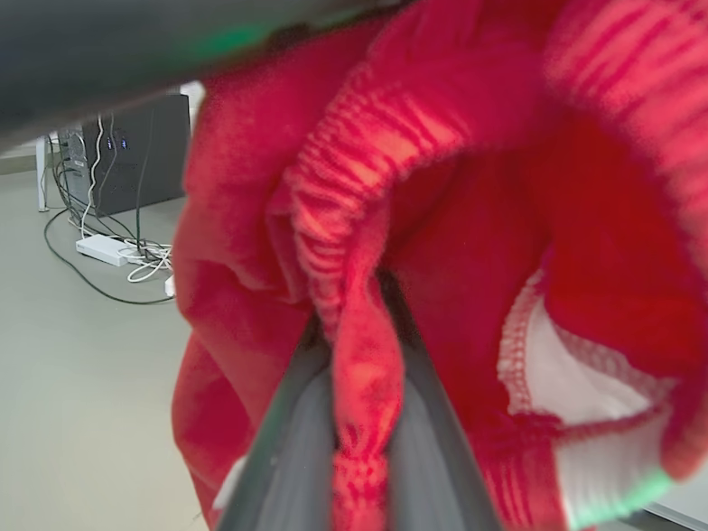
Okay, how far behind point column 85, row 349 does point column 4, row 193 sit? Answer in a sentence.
Depth difference is 102.9cm.
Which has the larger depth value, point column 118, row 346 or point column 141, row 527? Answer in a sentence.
Point column 118, row 346 is the farther one.
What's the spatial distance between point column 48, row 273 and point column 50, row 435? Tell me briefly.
About 75.1cm apart.
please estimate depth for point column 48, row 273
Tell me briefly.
Estimated at 135.4cm.
